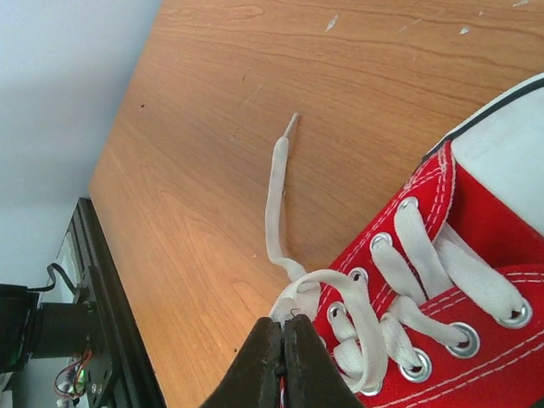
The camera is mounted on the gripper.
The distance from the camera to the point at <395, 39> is 20.6cm.
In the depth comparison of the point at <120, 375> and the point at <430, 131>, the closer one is the point at <430, 131>.
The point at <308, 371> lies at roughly 6.3cm from the camera.
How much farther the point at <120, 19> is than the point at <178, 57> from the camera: 13.6cm.
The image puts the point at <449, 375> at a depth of 10.5cm.
